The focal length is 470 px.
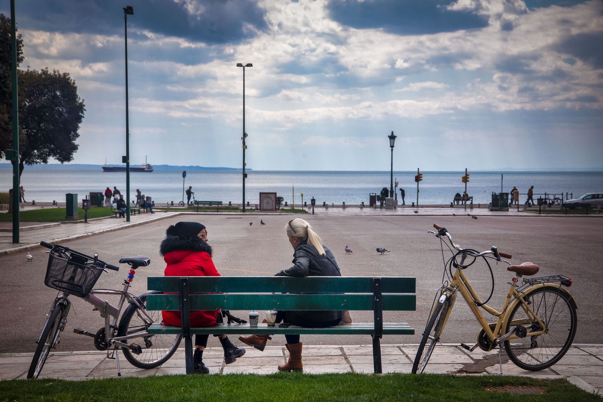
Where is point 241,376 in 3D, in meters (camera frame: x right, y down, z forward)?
(-0.53, 1.55, 4.14)

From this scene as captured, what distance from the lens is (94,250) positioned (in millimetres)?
13883

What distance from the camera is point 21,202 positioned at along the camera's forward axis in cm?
4384

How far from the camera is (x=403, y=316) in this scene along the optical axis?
716cm

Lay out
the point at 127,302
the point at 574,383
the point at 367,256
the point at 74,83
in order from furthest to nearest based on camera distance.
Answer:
the point at 74,83 > the point at 367,256 > the point at 127,302 > the point at 574,383

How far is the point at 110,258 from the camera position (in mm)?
12422

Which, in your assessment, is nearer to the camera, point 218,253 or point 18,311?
point 18,311

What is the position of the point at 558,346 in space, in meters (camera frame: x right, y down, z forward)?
(2.66, 1.51, 4.86)

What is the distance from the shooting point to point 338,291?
4.31 metres

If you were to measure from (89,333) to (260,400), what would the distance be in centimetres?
229

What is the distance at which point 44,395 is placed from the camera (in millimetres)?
3633

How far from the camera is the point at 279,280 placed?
14.1 feet

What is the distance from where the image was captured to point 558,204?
45.9 meters

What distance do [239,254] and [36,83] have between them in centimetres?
3642

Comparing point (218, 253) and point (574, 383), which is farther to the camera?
point (218, 253)

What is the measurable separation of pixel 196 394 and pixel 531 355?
339 centimetres

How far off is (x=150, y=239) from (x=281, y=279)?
13975 mm

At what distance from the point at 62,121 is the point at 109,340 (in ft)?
141

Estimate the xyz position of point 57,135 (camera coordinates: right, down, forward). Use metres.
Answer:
(-21.59, -5.79, 41.44)

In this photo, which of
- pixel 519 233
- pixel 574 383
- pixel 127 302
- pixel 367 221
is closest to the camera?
pixel 574 383

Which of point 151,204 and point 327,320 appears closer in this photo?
point 327,320

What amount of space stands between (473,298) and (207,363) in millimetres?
2792

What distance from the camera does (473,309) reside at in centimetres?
459
